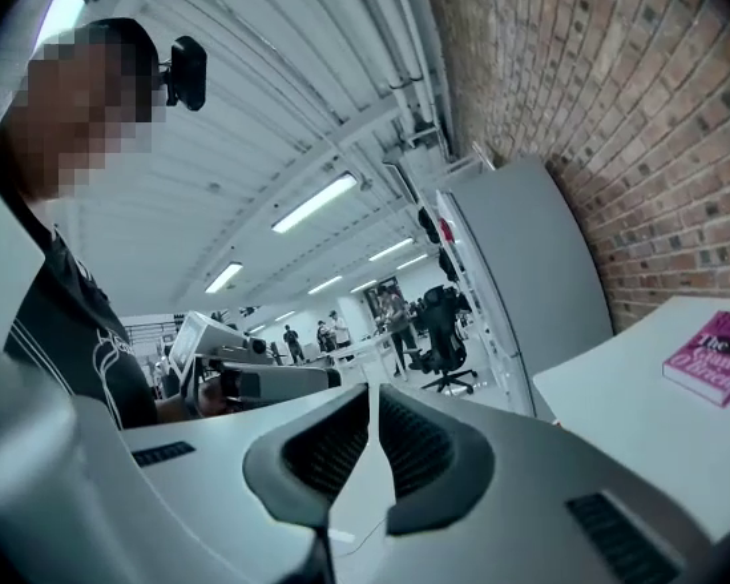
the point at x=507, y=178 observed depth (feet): 2.5
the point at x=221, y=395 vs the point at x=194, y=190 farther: point at x=194, y=190
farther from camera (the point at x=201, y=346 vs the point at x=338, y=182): point at x=338, y=182
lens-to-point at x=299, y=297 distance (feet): 14.2
